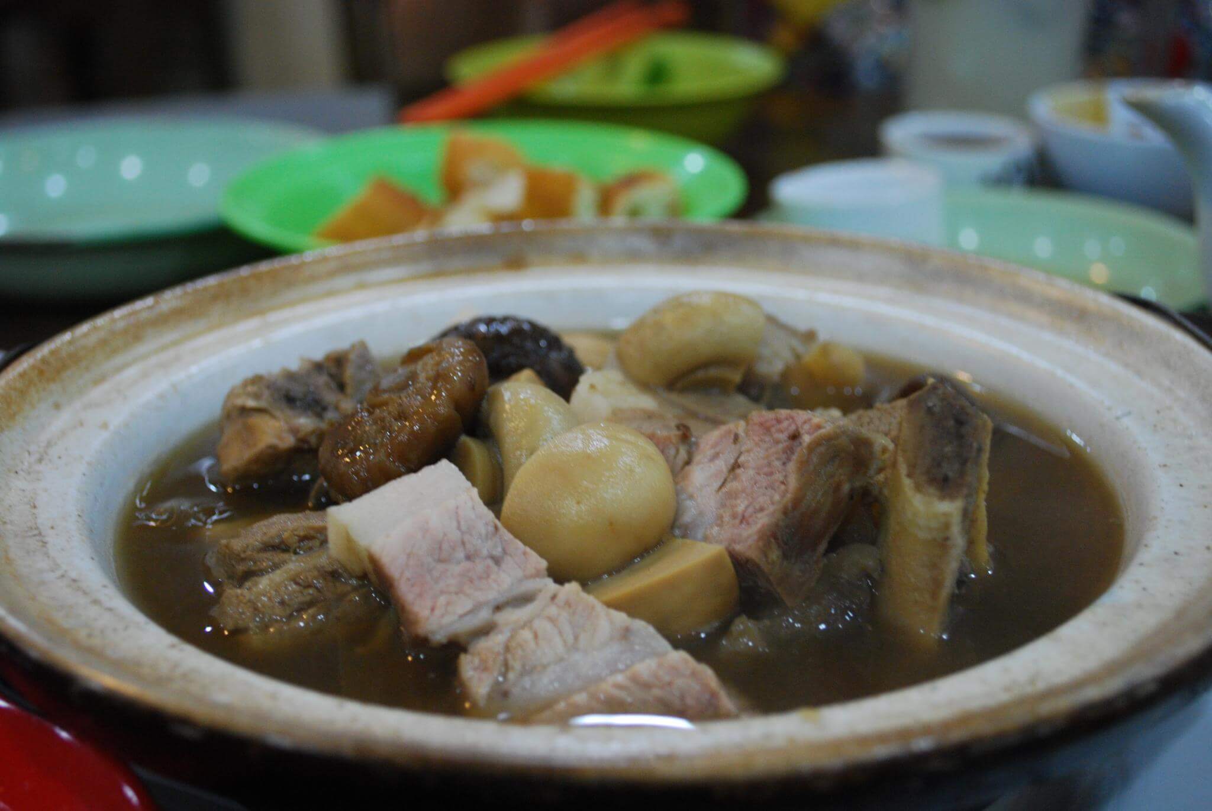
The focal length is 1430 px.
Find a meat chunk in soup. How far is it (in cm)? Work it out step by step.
Position in the image: (489, 595)
Endpoints: (343, 504), (718, 708)
Span in the image = sqrt((718 - 343)^2 + (708 - 504)^2) = 427 px
Real span: about 6.9 cm
Depth = focal length * real span / span in the image = 1430 * 6.9 / 427 = 23.1 cm
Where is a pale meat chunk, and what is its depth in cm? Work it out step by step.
Position in the image: (553, 651)
Endpoints: (461, 680), (652, 627)
Span in the image = sqrt((652 - 461)^2 + (680 - 627)^2) = 198 px
Real span: about 3.1 cm
Depth = focal length * real span / span in the image = 1430 * 3.1 / 198 = 22.4 cm
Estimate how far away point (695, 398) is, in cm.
30.0
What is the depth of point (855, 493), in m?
0.25
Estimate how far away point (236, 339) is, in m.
0.31
